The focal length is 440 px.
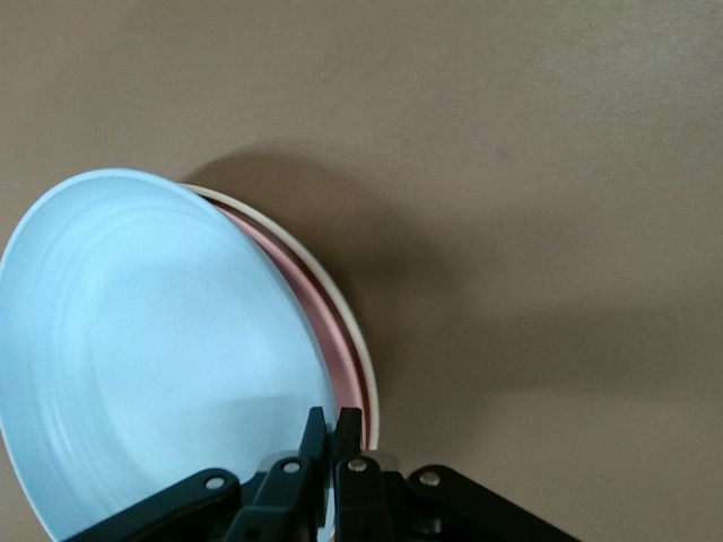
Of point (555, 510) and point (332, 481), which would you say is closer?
point (332, 481)

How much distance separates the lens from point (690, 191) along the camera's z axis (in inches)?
5.70

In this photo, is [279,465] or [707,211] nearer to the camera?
[279,465]

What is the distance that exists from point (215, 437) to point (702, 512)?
0.20 m

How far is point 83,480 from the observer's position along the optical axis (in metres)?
0.21

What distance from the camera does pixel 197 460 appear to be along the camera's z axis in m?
0.21

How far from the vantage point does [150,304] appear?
0.20 metres

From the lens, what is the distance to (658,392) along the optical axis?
0.16 metres

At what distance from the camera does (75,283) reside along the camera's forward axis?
202 mm

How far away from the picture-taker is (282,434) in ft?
0.62

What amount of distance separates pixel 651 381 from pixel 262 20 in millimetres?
210

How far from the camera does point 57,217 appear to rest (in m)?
0.18

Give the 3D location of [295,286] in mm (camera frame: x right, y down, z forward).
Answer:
(-28, 5, 175)

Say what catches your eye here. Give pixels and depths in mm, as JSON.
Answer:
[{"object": "beige plate", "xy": [367, 391], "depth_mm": 182}, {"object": "light blue plate", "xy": [157, 360], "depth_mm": 207}, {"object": "pale pink plate", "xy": [332, 340], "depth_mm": 176}]

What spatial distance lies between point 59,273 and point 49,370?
0.05m

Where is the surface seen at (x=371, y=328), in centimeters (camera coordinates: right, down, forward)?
(0.3, 2.5, 19.5)

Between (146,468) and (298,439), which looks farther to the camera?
(146,468)

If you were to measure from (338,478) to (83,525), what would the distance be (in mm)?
174
